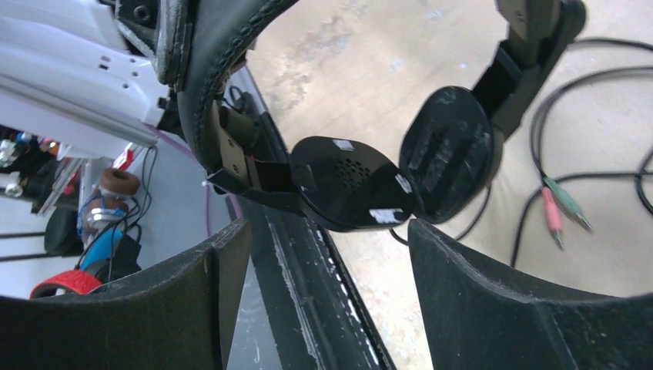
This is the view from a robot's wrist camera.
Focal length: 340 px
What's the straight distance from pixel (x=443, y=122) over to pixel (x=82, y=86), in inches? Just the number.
14.9
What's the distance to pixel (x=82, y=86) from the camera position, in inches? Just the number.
14.0
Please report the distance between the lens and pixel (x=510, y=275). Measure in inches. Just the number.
3.2
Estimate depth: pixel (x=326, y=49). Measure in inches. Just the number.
19.1
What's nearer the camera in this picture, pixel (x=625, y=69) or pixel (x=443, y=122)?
pixel (x=443, y=122)
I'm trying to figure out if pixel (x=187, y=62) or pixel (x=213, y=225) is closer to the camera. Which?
pixel (x=187, y=62)
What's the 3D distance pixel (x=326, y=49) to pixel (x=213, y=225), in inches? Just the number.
12.5
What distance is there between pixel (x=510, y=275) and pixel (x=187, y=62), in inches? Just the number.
4.7
